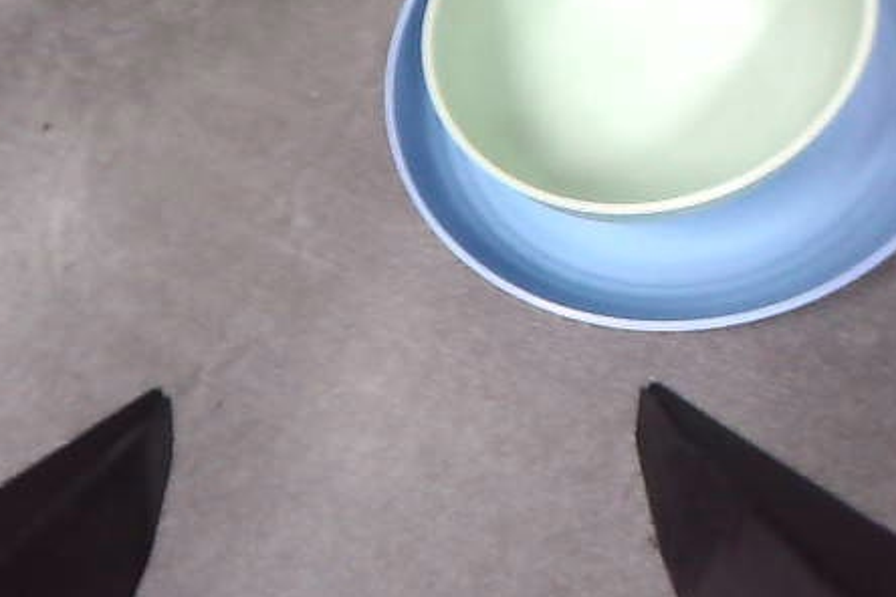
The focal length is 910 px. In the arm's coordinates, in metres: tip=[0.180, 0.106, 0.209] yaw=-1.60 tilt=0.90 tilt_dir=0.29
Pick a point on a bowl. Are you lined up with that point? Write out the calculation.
Bowl: pixel (650, 21)
Going straight down, the gripper lands at: (618, 556)
Error right in the picture ≈ 0.032 m
Error up in the picture ≈ 0.188 m
Picture right, in the arm's axes = (cos(yaw), sin(yaw)) = (cos(-1.60), sin(-1.60)) = (-0.029, -1.000)
Picture up, in the arm's axes = (-sin(yaw), cos(yaw)) = (1.000, -0.029)
Move = error right × picture right + error up × picture up = 0.032 × (-0.029, -1.000) + 0.188 × (1.000, -0.029) = (0.187, -0.037) m
Target = tip + move = (0.180, 0.106) + (0.187, -0.037) = (0.367, 0.069) m
Length of the move = √(0.187² + (-0.037)²) = 0.191 m
Lined up (within 0.02 m)? 0.191 ≥ 0.02, so no
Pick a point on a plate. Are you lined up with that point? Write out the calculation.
Plate: pixel (709, 263)
Going straight down, the gripper lands at: (618, 556)
Error right in the picture ≈ 0.039 m
Error up in the picture ≈ 0.090 m
Picture right, in the arm's axes = (cos(yaw), sin(yaw)) = (cos(-1.60), sin(-1.60)) = (-0.029, -1.000)
Picture up, in the arm's axes = (-sin(yaw), cos(yaw)) = (1.000, -0.029)
Move = error right × picture right + error up × picture up = 0.039 × (-0.029, -1.000) + 0.090 × (1.000, -0.029) = (0.089, -0.042) m
Target = tip + move = (0.180, 0.106) + (0.089, -0.042) = (0.269, 0.064) m
Length of the move = √(0.089² + (-0.042)²) = 0.098 m
Lined up (within 0.02 m)? 0.098 ≥ 0.02, so no
